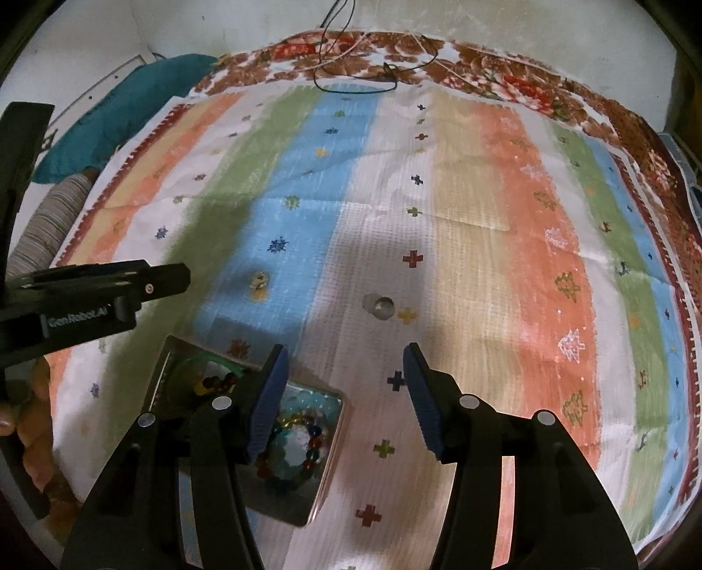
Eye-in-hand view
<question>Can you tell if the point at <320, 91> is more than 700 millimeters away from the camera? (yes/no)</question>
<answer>no</answer>
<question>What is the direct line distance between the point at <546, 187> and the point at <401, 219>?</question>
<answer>252 millimeters</answer>
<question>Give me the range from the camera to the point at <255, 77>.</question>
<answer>542 millimeters</answer>
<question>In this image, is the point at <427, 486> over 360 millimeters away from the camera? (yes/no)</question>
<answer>no</answer>
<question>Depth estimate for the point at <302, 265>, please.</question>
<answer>263 millimeters</answer>
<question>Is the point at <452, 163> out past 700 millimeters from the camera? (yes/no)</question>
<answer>no</answer>
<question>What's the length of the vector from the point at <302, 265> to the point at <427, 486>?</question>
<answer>228 millimeters</answer>
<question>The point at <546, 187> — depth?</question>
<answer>305 millimeters</answer>
